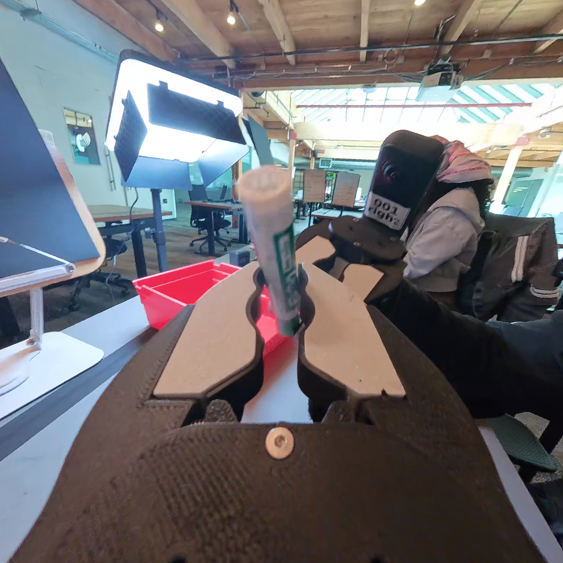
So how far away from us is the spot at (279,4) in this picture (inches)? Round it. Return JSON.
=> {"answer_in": 129}
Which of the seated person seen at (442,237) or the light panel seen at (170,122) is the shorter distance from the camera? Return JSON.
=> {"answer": "light panel"}
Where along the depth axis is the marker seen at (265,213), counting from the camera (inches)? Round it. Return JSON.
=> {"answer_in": 3}
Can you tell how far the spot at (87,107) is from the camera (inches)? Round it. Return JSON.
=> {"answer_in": 158}
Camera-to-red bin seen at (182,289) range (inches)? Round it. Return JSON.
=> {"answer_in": 22}
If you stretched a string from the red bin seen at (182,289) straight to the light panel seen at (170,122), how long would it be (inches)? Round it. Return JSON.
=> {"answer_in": 13}
